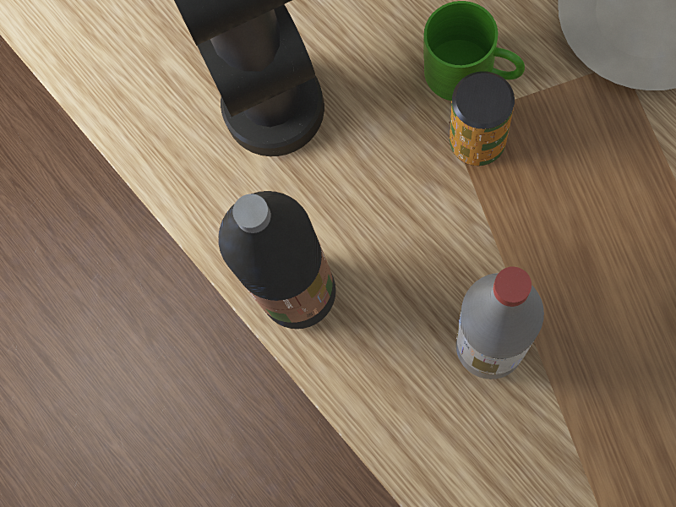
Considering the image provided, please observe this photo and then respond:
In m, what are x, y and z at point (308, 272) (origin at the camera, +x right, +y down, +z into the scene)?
(-0.028, 0.018, 0.918)

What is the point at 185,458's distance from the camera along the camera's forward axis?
1.685 m

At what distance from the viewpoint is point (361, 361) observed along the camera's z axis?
1.088 meters

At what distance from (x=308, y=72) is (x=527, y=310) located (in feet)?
1.161

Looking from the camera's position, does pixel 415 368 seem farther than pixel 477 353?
Yes

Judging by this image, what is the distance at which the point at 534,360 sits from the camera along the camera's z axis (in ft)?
3.514

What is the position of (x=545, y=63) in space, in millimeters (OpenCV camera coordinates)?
(248, -227, 1160)

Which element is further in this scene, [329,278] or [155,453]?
[155,453]

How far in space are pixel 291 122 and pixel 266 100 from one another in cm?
7.3

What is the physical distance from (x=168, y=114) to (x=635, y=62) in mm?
563

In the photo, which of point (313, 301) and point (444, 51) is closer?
point (313, 301)

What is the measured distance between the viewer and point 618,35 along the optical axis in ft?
3.793

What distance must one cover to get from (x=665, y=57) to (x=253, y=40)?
510mm

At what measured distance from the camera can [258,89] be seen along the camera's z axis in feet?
3.316

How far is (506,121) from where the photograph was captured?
1.027m

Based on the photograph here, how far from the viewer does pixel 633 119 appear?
44.56 inches

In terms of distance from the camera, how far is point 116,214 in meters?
1.813
